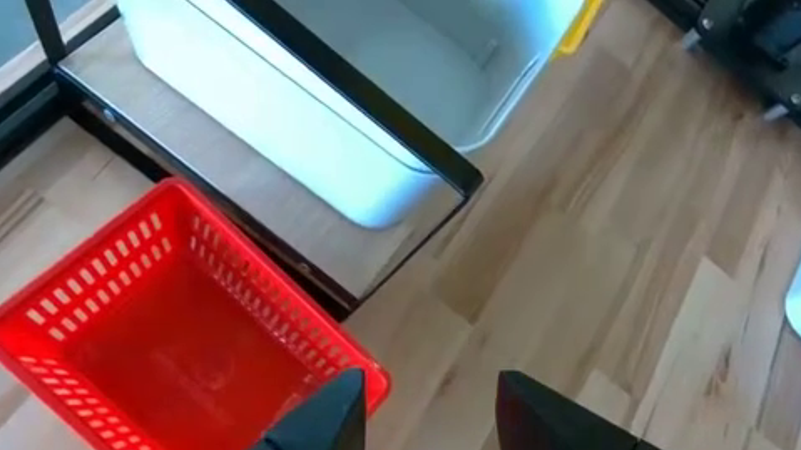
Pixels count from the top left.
> Looking at the image, is the red basket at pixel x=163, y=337 situated on the gripper's left or right?
left
> How far ahead of the fingertips is the red basket, measured along the gripper's pointing direction?
17.6 centimeters
